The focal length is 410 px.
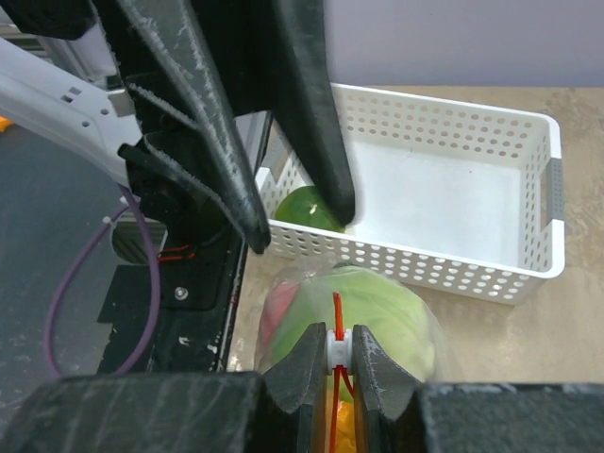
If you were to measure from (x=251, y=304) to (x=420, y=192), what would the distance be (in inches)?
9.38

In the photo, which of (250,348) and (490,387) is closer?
(490,387)

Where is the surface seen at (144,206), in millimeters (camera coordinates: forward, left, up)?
(396, 144, 19)

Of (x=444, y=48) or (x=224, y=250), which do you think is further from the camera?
(x=444, y=48)

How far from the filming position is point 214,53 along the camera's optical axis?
15.1cm

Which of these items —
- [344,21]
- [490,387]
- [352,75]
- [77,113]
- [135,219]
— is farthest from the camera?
[352,75]

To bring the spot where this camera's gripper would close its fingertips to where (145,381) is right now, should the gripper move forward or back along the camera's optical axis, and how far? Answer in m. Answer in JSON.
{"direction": "back", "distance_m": 0.110}

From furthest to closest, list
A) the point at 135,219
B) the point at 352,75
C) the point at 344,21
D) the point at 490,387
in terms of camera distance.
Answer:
the point at 352,75 > the point at 344,21 > the point at 135,219 > the point at 490,387

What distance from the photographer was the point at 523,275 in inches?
13.15

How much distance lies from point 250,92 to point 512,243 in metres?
0.380

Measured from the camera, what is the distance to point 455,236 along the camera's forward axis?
0.449 meters

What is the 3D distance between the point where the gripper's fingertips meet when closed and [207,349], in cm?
29.8

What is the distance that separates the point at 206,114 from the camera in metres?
0.105

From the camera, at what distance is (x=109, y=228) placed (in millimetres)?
502

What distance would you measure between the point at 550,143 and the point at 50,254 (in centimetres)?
56.2

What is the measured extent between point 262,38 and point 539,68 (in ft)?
1.989

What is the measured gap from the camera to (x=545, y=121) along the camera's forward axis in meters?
0.425

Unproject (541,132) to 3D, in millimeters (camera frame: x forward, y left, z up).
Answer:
(434, -269, 106)

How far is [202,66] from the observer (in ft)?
0.350

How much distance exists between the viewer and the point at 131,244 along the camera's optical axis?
482mm

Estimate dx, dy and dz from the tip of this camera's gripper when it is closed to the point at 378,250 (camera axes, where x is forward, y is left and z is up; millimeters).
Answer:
(233, -58, 15)

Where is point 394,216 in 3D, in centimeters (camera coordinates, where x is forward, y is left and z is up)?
(47.4, -10.9, 1.2)

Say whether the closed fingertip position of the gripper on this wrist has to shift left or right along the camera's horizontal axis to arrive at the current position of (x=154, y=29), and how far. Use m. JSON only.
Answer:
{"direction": "left", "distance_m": 0.050}

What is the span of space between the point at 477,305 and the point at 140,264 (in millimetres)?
363

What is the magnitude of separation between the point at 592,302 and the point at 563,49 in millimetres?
377

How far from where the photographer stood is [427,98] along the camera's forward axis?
0.460 meters

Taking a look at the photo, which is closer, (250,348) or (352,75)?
(250,348)
